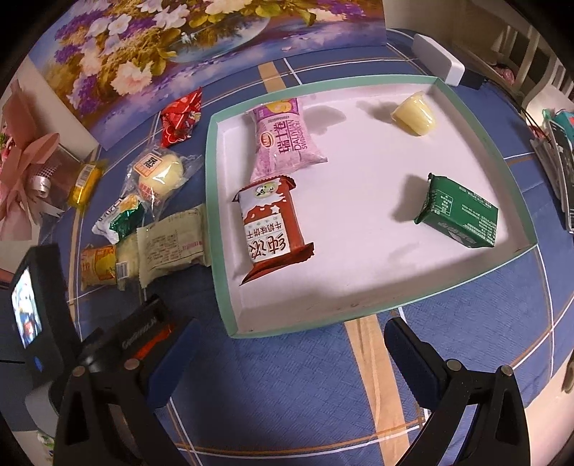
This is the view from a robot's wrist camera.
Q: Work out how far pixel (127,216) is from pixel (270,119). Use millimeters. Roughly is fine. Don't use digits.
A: One hundred eighty-six millimetres
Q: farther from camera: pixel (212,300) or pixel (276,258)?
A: Pixel (212,300)
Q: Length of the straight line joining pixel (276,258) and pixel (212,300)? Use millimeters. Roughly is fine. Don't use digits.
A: Seventy-eight millimetres
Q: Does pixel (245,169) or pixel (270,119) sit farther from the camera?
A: Pixel (245,169)
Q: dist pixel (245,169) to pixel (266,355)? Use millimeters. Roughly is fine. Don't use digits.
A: One hundred seventy-four millimetres
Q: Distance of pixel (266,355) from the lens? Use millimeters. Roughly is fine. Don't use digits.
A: One hundred sixty-four millimetres
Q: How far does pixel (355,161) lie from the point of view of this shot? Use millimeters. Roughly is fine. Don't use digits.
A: One hundred eighty-five millimetres
